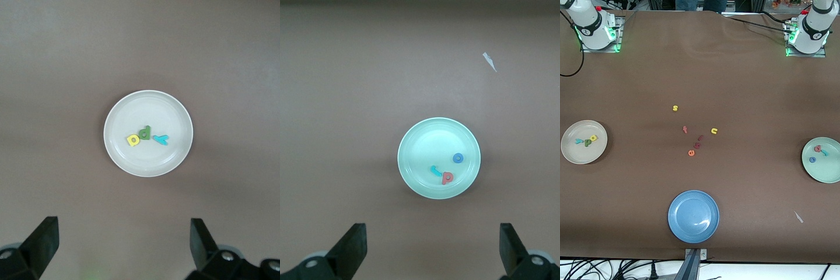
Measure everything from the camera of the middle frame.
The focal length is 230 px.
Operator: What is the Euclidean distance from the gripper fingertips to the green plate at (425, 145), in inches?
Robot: 15.7 in.
